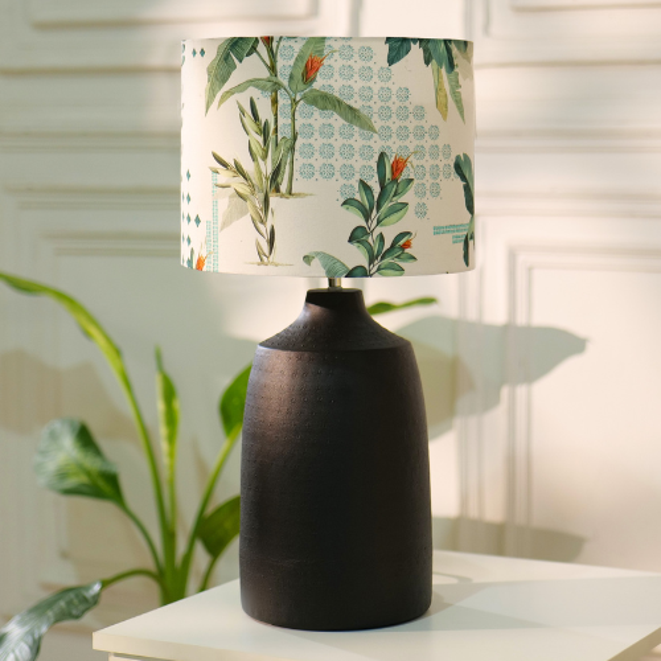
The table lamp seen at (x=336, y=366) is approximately 29 cm in width.
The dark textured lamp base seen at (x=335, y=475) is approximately 20 cm in width.
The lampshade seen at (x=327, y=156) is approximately 29 cm in width.
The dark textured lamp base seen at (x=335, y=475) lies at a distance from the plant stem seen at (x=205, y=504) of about 50 cm.
